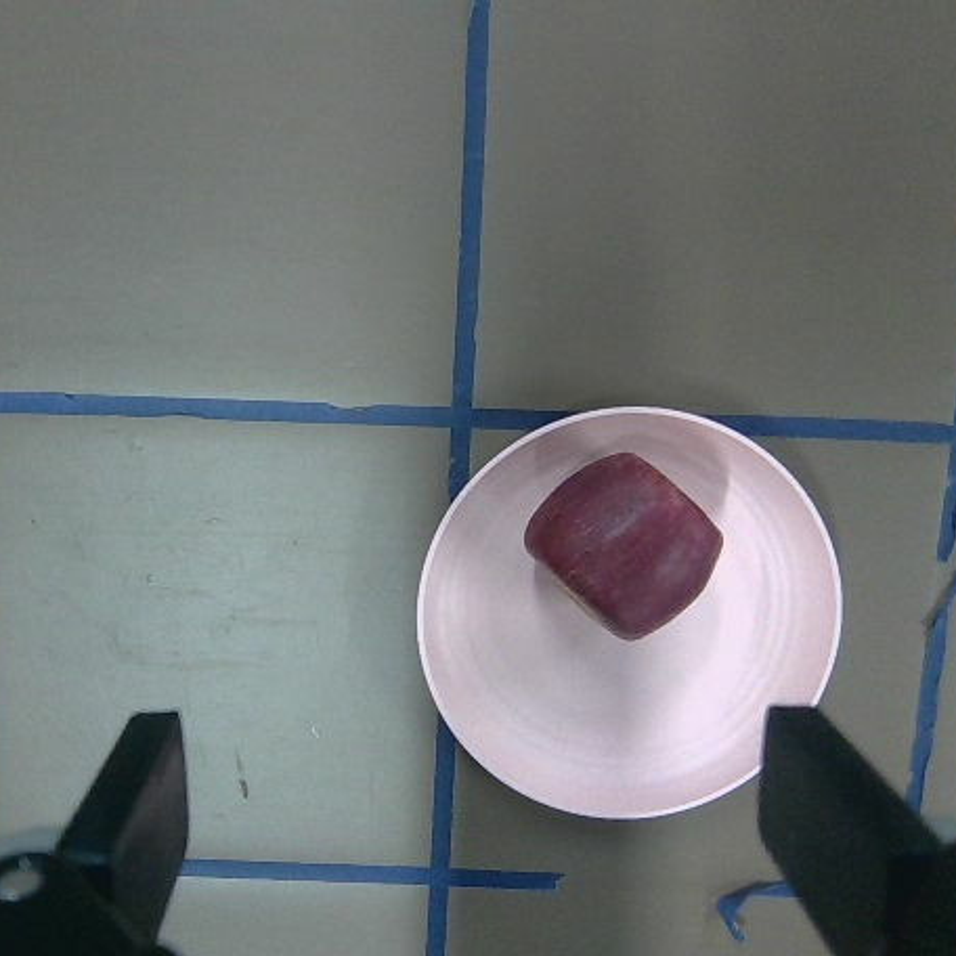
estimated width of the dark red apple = 3 inches
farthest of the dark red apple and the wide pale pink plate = The wide pale pink plate
